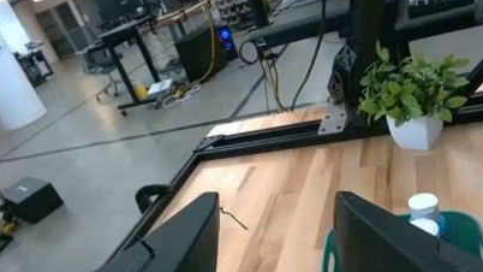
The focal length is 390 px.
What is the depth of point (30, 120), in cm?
508.2
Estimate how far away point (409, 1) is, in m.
1.102
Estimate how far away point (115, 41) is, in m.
4.665
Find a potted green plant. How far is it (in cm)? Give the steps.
Pixel: (411, 87)
Edges: (364, 90), (458, 107)
Size in pixels = √((458 − 364)² + (107 − 90)²) = 96 px
Real size ≈ 13.7 cm
Depth = focal length × real size / size in pixels = 390 × 13.7 / 96 = 55.7 cm
